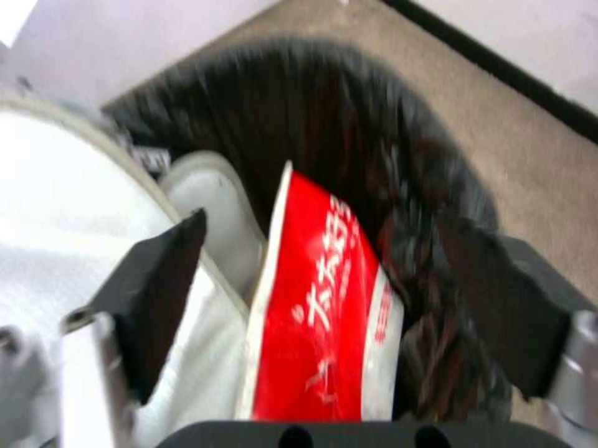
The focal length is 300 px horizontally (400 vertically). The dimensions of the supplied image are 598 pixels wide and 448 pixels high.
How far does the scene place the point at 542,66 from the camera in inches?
34.29

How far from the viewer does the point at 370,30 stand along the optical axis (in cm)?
102.5

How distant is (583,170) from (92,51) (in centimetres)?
125.3

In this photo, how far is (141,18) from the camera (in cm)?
73.0

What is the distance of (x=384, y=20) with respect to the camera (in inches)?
41.58

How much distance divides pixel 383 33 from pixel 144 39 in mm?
734

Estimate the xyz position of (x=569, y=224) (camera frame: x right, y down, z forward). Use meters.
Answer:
(0.662, -0.005, 0.738)

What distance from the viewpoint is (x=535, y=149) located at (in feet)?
2.716

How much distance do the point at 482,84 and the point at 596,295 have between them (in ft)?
1.736

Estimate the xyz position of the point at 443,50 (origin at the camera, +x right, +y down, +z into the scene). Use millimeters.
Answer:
(480, -440, 1002)

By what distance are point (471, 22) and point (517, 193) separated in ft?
1.501

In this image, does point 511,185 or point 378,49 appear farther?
point 378,49

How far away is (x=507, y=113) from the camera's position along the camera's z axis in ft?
2.907

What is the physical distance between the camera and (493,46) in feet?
3.068

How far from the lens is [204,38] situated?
0.876 m

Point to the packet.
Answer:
(324,311)

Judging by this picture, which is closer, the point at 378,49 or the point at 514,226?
the point at 514,226
